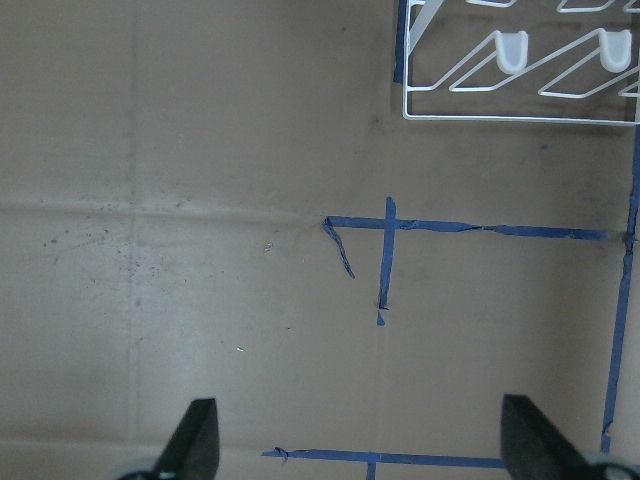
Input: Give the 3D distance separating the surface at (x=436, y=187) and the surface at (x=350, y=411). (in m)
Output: 0.24 m
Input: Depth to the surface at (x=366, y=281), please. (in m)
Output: 0.46 m
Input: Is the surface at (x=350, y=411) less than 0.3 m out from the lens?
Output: no
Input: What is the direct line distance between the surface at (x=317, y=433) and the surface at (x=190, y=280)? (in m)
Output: 0.20 m
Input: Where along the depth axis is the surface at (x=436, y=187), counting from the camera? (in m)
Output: 0.46 m
